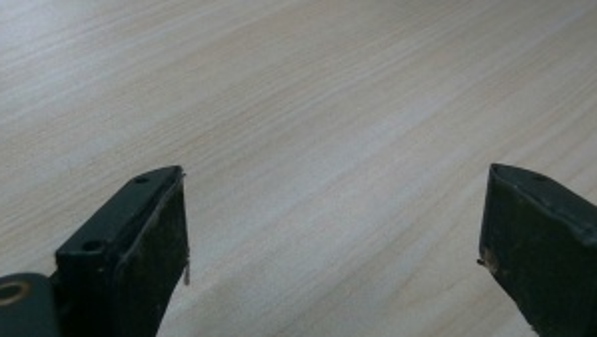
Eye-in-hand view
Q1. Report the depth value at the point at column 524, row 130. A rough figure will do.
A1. About 17 centimetres.

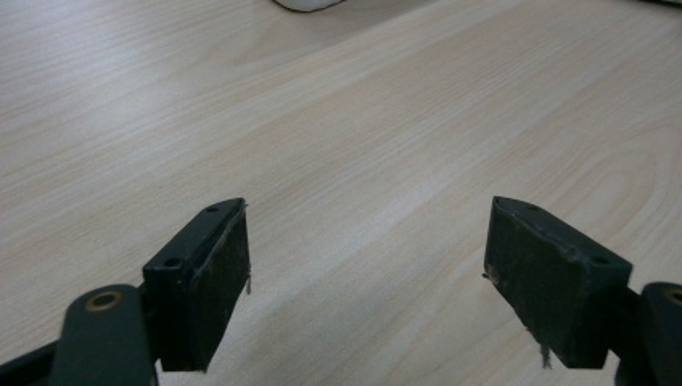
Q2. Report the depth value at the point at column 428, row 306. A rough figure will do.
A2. About 13 centimetres.

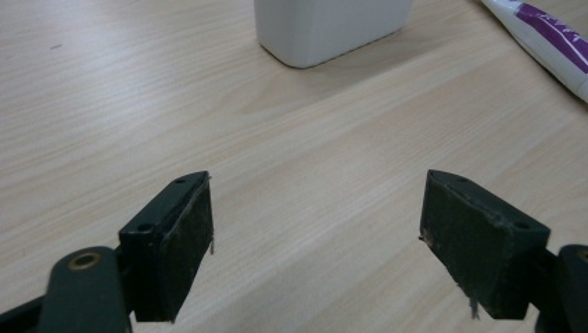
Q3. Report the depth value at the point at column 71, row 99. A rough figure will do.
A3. About 21 centimetres.

